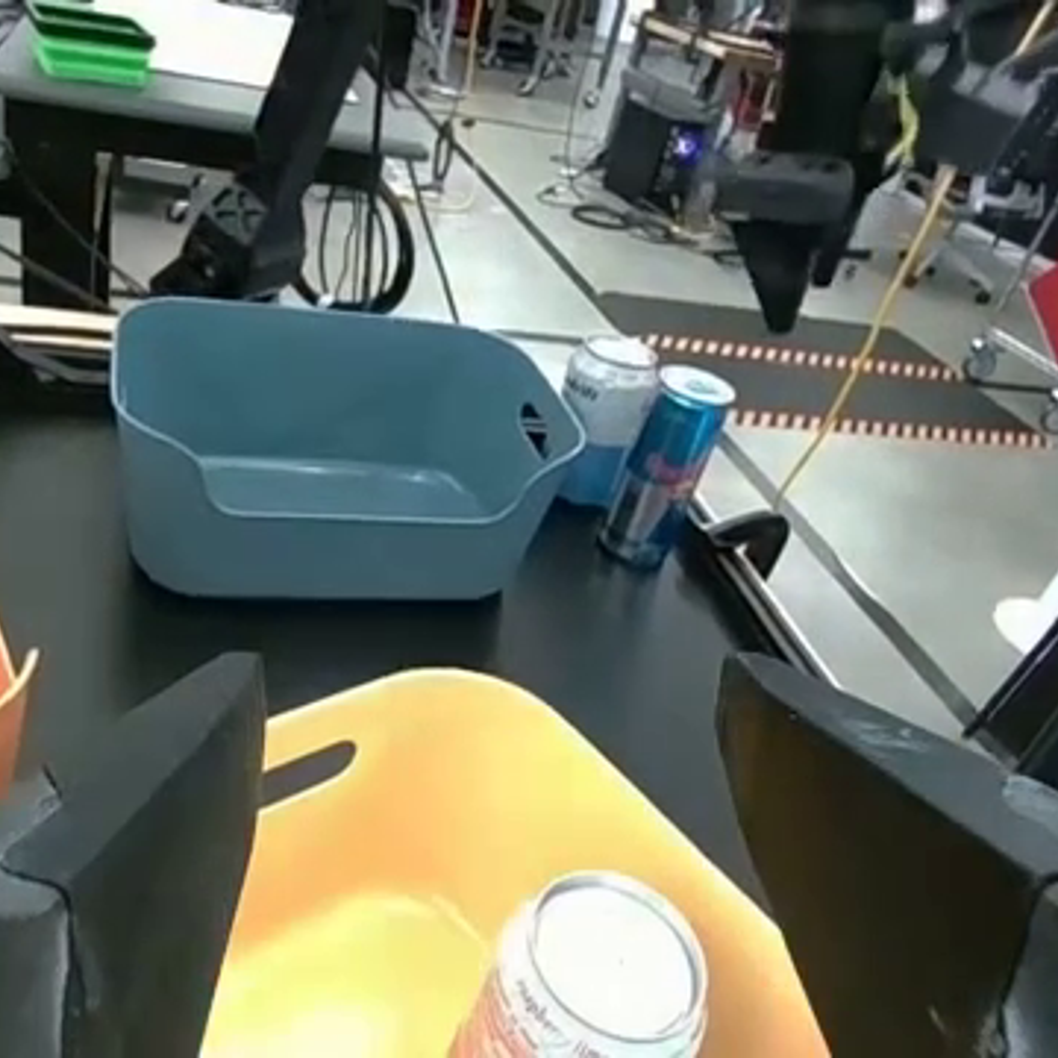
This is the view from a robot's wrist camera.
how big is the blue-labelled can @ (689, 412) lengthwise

0.144 meters

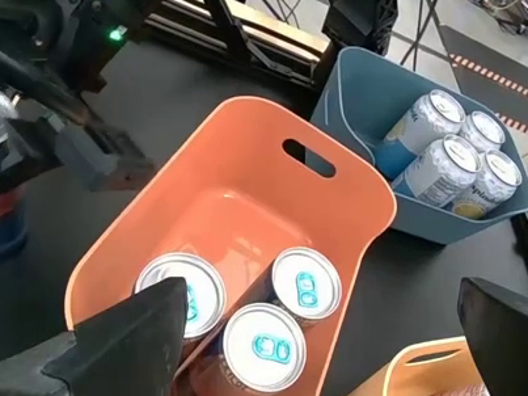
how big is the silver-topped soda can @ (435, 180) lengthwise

0.088 meters

